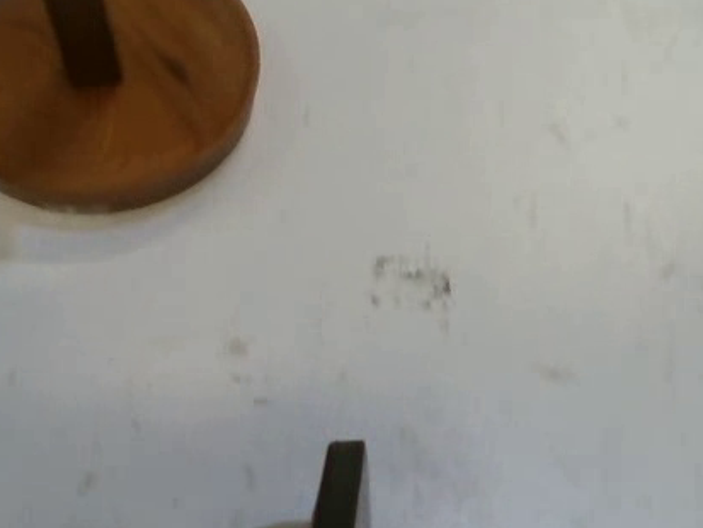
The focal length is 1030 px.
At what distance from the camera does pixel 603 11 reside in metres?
0.519

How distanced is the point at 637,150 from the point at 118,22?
0.823 feet

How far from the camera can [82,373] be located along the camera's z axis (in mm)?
420

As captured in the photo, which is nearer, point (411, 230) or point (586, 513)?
point (586, 513)

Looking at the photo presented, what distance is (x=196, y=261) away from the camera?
447 mm

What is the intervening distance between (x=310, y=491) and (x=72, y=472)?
91mm

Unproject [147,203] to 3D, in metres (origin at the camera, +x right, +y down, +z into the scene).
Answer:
(-0.090, -0.027, 0.460)

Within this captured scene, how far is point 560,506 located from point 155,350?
17.4cm

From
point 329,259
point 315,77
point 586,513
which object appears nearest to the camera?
point 586,513

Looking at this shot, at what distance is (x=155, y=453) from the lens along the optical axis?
1.318ft

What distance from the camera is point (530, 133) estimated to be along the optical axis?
18.95 inches

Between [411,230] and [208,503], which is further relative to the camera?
[411,230]

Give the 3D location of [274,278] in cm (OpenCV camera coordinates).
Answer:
(-3.3, 0.6, 44.2)

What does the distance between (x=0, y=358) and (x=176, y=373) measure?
70 mm

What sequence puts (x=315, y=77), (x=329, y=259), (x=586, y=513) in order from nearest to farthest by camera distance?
1. (x=586, y=513)
2. (x=329, y=259)
3. (x=315, y=77)

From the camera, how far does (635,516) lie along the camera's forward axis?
388 mm

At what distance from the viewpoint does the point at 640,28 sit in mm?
514

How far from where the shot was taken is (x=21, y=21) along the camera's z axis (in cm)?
49.6

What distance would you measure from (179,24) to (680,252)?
10.03 inches

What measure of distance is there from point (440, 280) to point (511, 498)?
10.0cm

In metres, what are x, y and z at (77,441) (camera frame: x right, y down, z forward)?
(-0.106, 0.069, 0.404)

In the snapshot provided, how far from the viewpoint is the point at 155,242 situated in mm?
452

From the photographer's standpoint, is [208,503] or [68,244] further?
[68,244]
